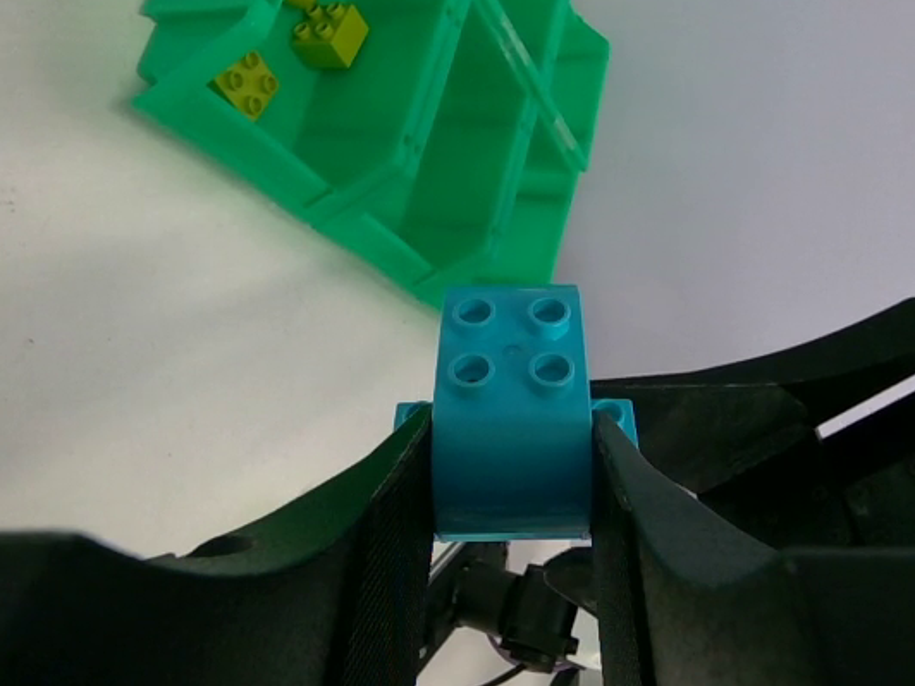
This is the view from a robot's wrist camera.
> How far from the camera would you say the yellow brick at x=327, y=40 is?
approximately 15.0in
> Give your best guess for how wide the yellow brick at x=327, y=40 is.
approximately 1.6in
